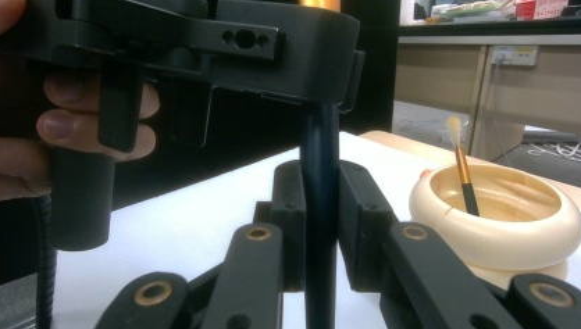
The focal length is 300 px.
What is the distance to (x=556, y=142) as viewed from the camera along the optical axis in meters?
1.813

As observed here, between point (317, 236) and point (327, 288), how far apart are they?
0.015 meters

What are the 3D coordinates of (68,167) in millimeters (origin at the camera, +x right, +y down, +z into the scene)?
(-110, 1, 149)

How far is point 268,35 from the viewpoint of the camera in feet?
0.205

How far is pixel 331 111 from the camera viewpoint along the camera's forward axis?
0.263 ft

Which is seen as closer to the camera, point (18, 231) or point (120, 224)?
point (120, 224)

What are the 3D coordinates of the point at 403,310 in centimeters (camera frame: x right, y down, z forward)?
(2.3, 3.0, 6.1)

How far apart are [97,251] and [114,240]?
0.066 ft

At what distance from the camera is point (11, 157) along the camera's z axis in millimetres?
142

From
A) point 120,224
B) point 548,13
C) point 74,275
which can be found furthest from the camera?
point 548,13

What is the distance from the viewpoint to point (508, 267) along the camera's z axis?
0.177 meters

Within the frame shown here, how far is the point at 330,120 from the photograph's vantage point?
80 millimetres

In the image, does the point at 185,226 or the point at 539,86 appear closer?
the point at 185,226

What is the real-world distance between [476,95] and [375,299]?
147.4cm

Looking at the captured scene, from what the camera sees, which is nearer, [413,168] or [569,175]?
[413,168]

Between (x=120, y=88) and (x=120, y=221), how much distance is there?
1.075 ft

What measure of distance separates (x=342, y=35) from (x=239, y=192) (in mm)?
381

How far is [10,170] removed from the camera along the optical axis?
144 millimetres

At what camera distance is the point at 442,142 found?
1.903 m

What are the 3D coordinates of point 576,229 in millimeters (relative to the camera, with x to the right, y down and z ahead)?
(168, 38, 177)

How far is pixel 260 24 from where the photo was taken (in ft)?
0.260

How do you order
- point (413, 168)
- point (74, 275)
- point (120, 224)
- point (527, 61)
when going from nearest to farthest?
point (74, 275) → point (120, 224) → point (413, 168) → point (527, 61)

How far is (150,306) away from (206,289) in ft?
0.041
